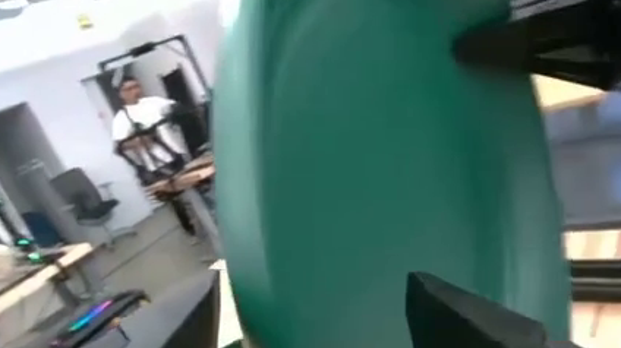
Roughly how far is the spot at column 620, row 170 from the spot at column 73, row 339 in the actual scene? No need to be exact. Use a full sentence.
The segment joining the spot at column 620, row 170 and the spot at column 73, row 339 has a length of 10 feet.
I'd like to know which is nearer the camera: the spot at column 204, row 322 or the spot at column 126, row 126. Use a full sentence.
Looking at the spot at column 204, row 322 and the spot at column 126, row 126, the camera sits closer to the spot at column 204, row 322.
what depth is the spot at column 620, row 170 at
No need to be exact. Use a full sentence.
The estimated depth of the spot at column 620, row 170 from the camera is 9 feet.
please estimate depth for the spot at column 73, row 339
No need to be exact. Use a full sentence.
Measured from the camera, the spot at column 73, row 339 is 7 feet away.
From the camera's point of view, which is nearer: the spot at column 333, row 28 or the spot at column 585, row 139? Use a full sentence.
Comparing the spot at column 333, row 28 with the spot at column 585, row 139, the nearer to the camera is the spot at column 333, row 28.
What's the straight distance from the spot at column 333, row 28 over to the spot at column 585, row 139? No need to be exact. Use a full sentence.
The real-world distance between the spot at column 333, row 28 and the spot at column 585, row 139 is approximately 12 feet.
